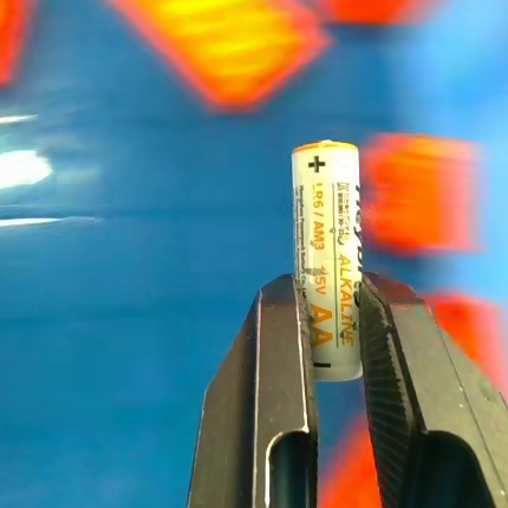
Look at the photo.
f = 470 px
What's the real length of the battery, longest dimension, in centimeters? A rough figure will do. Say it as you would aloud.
Five centimetres.

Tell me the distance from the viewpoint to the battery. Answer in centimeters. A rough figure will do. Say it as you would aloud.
Nine centimetres.

